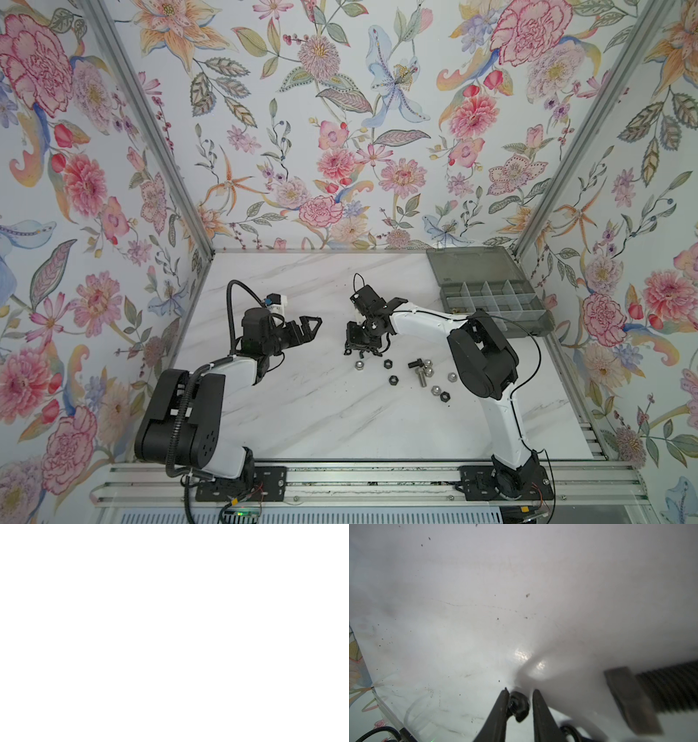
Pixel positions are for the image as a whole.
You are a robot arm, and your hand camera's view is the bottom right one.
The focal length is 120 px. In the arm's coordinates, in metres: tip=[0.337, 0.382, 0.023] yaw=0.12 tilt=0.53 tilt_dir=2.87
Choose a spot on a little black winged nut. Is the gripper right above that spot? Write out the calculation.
Little black winged nut: at (519, 706)
Where the gripper would land: (523, 689)
Gap right in the image ~ 0.000 m
Gap up in the image ~ -0.012 m
Image right, in the arm's axes = (cos(yaw), sin(yaw)) = (cos(0.12), sin(0.12)) = (0.993, 0.120)
Image up, in the arm's axes = (-sin(yaw), cos(yaw)) = (-0.120, 0.993)
Move = gap right * image right + gap up * image up = 0.000 * (0.993, 0.120) + (-0.012) * (-0.120, 0.993) = (0.001, -0.012) m
New position = tip + move = (0.337, 0.382) + (0.001, -0.012) = (0.338, 0.370) m
Length of the move = sqrt(0.001**2 + (-0.012)**2) = 0.012 m
Lined up (within 0.02 m)? 0.012 < 0.02, so yes
